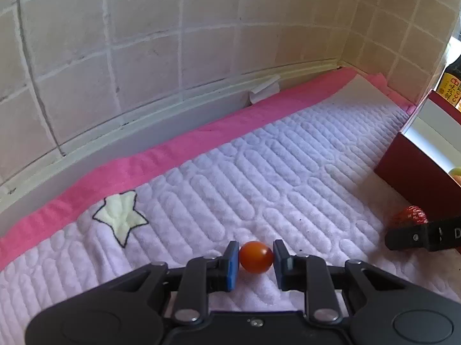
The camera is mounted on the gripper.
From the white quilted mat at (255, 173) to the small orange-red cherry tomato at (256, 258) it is 101 millimeters.
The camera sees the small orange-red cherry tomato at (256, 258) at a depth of 134 millimeters.
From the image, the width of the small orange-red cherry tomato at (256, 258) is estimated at 21 millimeters.
